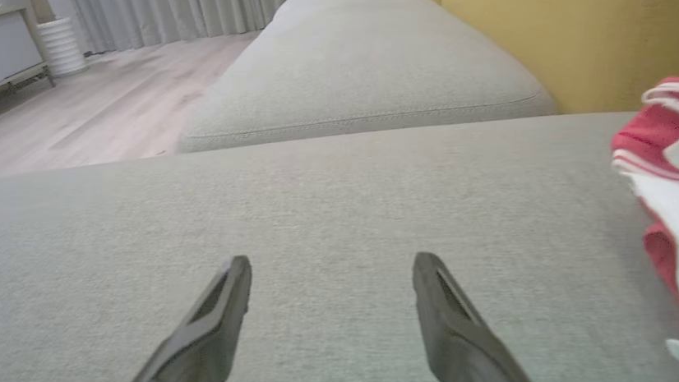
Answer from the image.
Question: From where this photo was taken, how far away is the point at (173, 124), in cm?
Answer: Approx. 167.9 cm.

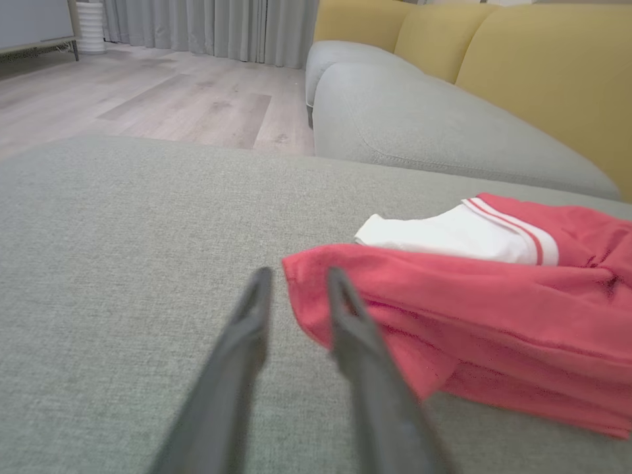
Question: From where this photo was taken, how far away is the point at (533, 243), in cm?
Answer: Approx. 20.4 cm.

